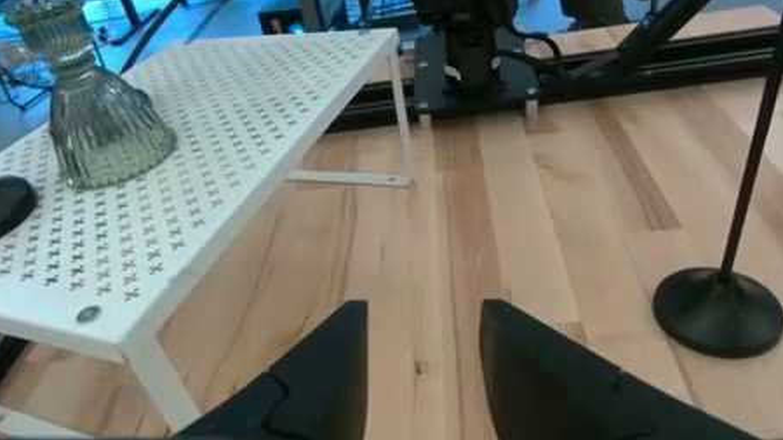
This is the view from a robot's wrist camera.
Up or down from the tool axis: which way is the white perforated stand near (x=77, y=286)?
Down.
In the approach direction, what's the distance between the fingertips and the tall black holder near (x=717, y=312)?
18.6 cm.
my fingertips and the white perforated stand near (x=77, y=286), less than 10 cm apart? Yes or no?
No.
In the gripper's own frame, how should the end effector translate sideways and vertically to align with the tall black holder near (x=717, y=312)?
18.2 cm right, then 9.5 cm down.
